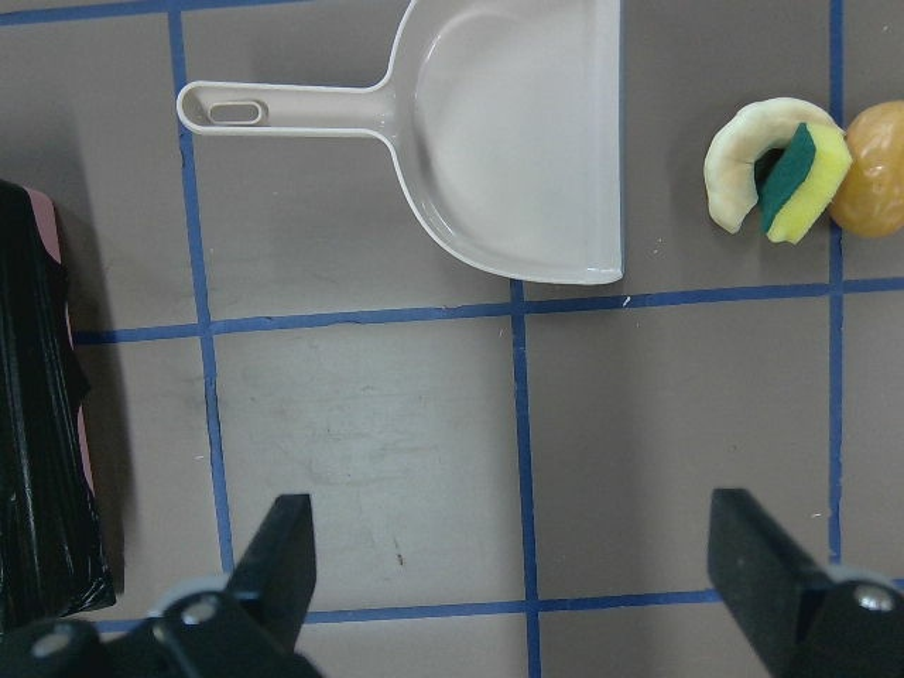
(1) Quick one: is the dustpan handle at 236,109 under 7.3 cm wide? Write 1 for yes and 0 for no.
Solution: 1
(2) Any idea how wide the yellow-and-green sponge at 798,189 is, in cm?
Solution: 4 cm
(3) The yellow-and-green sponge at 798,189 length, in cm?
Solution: 8 cm
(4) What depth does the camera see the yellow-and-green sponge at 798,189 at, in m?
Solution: 0.43 m
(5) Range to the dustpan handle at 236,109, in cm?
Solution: 41 cm
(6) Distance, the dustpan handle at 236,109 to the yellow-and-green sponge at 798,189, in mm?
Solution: 363 mm
